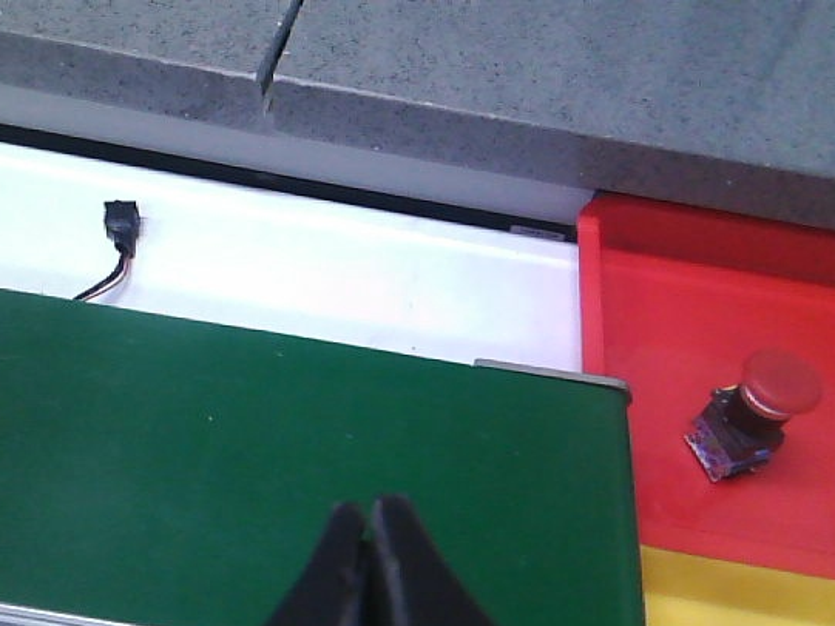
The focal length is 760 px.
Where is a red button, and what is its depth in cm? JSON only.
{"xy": [783, 386], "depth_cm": 37.4}
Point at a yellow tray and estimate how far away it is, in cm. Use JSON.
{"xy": [721, 617], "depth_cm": 37.9}
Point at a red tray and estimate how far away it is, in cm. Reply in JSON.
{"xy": [687, 289], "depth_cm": 51.6}
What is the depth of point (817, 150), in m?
0.464
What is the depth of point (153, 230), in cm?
50.4
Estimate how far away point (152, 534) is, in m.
0.311
